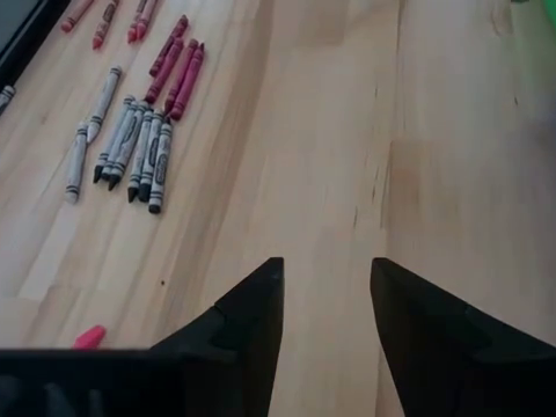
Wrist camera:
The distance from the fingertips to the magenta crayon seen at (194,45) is 326 mm.
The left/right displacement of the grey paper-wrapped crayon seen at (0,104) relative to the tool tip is 307 mm to the left.
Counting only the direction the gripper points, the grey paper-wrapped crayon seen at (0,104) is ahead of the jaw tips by 283 mm.
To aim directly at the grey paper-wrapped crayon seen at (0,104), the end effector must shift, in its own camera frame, up.
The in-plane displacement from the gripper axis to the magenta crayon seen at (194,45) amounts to 113 mm to the left and 83 mm up.
